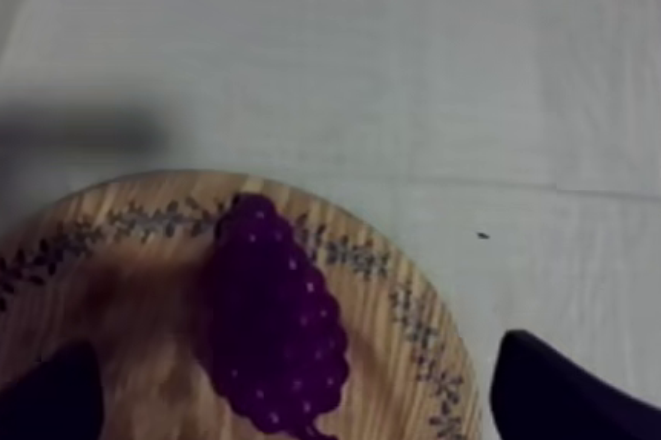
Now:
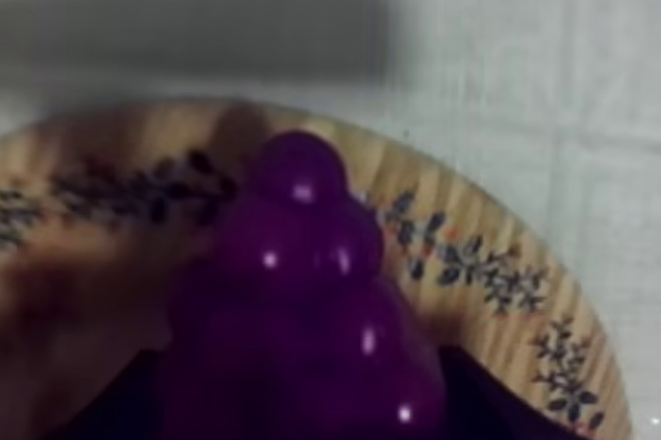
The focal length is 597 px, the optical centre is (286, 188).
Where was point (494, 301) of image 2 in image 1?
[360, 272]
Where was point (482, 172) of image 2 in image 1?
[348, 202]
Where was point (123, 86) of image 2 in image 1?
[145, 163]
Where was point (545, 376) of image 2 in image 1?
[399, 318]
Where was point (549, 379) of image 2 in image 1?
[403, 320]
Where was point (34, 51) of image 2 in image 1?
[92, 142]
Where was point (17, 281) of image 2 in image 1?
[86, 275]
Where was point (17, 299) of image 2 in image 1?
[85, 286]
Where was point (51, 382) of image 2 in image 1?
[105, 337]
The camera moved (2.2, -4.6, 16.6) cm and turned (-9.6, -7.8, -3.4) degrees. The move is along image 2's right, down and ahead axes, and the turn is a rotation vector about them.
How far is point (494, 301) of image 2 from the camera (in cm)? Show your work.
In image 1: (360, 272)
Lens distortion: too large to triangulate
Depth by eye: about 20.8 cm
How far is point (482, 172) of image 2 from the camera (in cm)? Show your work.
In image 1: (348, 202)
Lens distortion: too large to triangulate
Depth by eye: about 21.4 cm
